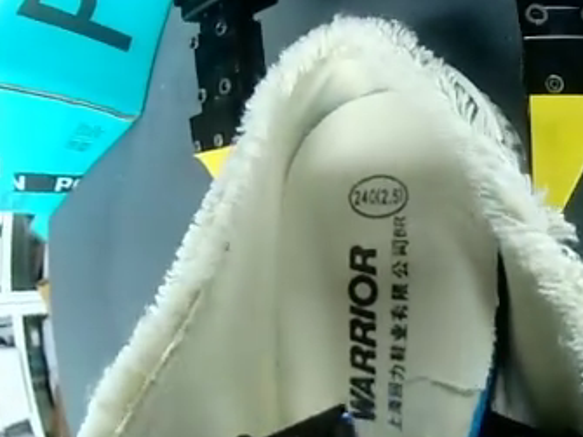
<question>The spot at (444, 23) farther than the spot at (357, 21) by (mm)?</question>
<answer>33</answer>
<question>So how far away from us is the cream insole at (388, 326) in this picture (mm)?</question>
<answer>97</answer>
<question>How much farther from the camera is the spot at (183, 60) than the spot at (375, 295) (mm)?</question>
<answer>127</answer>
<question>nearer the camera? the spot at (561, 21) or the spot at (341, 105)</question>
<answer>spot at (561, 21)</answer>
